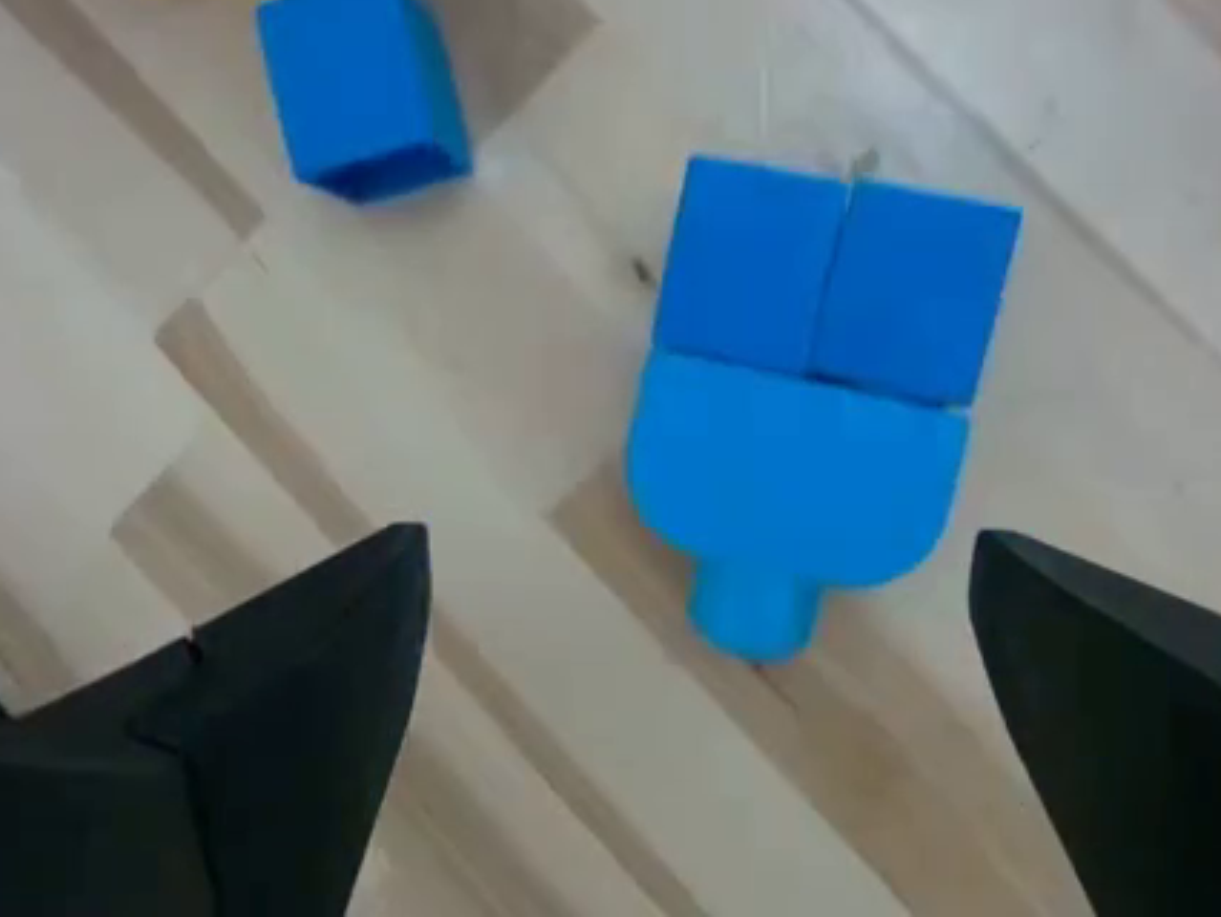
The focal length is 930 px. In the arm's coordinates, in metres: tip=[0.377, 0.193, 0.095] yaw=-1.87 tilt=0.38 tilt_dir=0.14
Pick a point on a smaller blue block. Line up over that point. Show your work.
Smaller blue block: pixel (359, 84)
Spot straight below the gripper: (734, 497)
Gap right in the image ≈ -0.077 m
Gap up in the image ≈ 0.083 m
Image right, in the arm's axes = (cos(yaw), sin(yaw)) = (cos(-1.87), sin(-1.87)) = (-0.295, -0.956)
Image up, in the arm's axes = (-sin(yaw), cos(yaw)) = (0.956, -0.295)
Move = gap right × image right + gap up × image up = -0.077 × (-0.295, -0.956) + 0.083 × (0.956, -0.295) = (0.102, 0.049) m
New position = tip + move = (0.377, 0.193) + (0.102, 0.049) = (0.479, 0.242) m
Distance to move = √(0.102² + 0.049²) = 0.113 m
Already lined up (within 0.02 m)? 0.113 ≥ 0.02, so no
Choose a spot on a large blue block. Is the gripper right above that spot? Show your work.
Large blue block: pixel (815, 388)
Spot straight below the gripper: (734, 497)
Gap right in the image ≈ 0.015 m
Gap up in the image ≈ 0.020 m
Image right, in the arm's axes = (cos(yaw), sin(yaw)) = (cos(-1.87), sin(-1.87)) = (-0.295, -0.956)
Image up, in the arm's axes = (-sin(yaw), cos(yaw)) = (0.956, -0.295)
Move = gap right × image right + gap up × image up = 0.015 × (-0.295, -0.956) + 0.020 × (0.956, -0.295) = (0.015, -0.020) m
New position = tip + move = (0.377, 0.193) + (0.015, -0.020) = (0.392, 0.173) m
Distance to move = √(0.015² + (-0.020)²) = 0.025 m
Lined up (within 0.02 m)? 0.025 ≥ 0.02, so no
